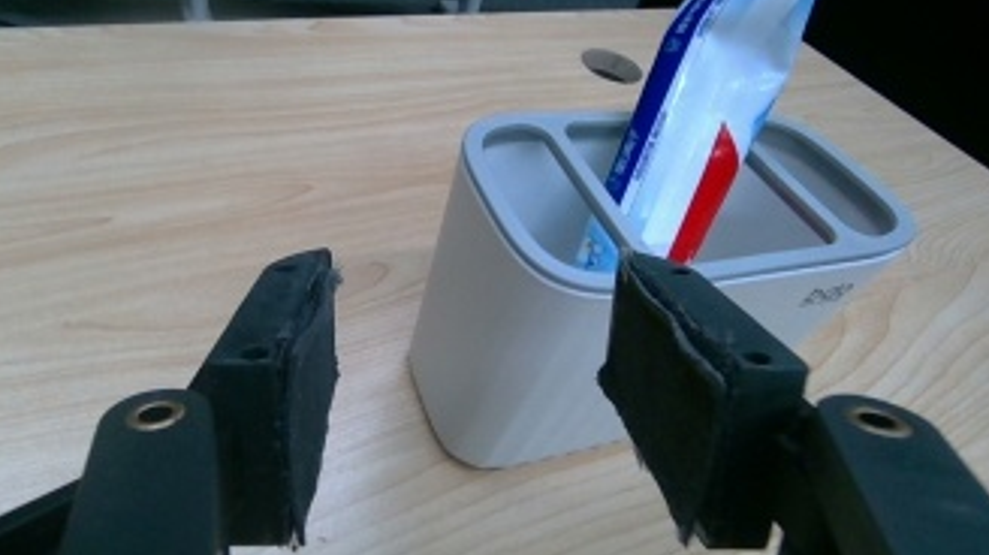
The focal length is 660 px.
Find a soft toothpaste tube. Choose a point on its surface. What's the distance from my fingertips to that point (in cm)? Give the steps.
Where the fingertips would meet: pixel (466, 309), depth ≈ 11.4 cm
Soft toothpaste tube: pixel (731, 40), depth ≈ 20.7 cm
Ahead = object depth − fingertip depth = 20.7 − 11.4 = 9.3 cm
Right of the fingertips ≈ 9.2 cm
Down from the fingertips ≈ -7.9 cm
Total distance = √(ahead² + right² + down²) = √(9.3² + 9.2² + (-7.9)²) = 15.3 cm
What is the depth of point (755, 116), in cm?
21.7
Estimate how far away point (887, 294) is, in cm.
37.4
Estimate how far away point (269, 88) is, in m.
0.398
